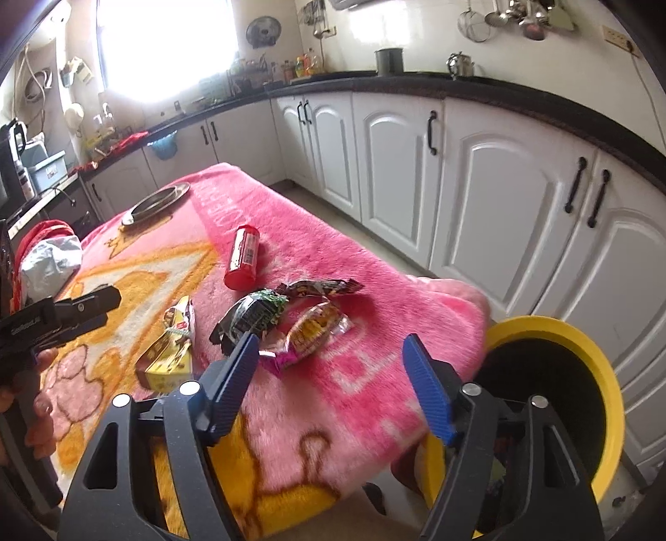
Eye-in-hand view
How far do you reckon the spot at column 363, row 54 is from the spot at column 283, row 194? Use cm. 111.3 cm.
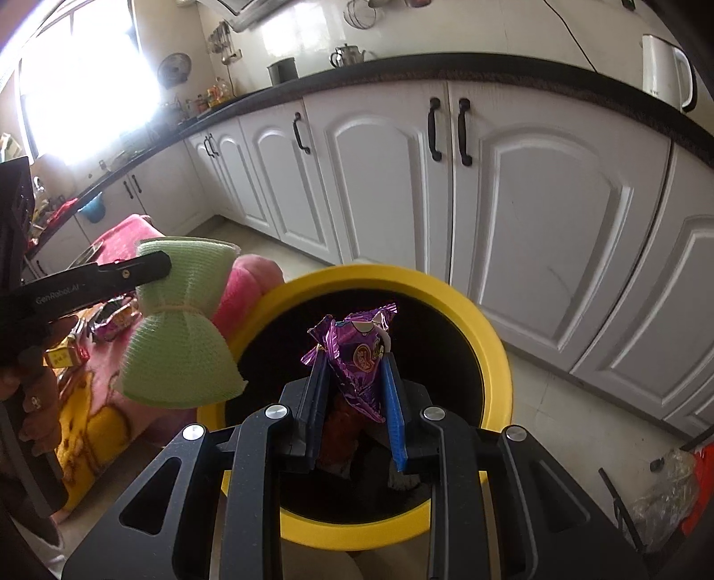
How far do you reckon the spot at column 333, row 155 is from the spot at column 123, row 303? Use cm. 58.4 cm.
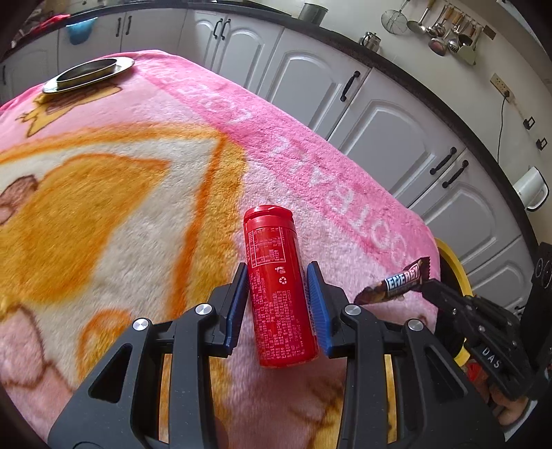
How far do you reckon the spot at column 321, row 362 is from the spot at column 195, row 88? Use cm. 35.5 cm.
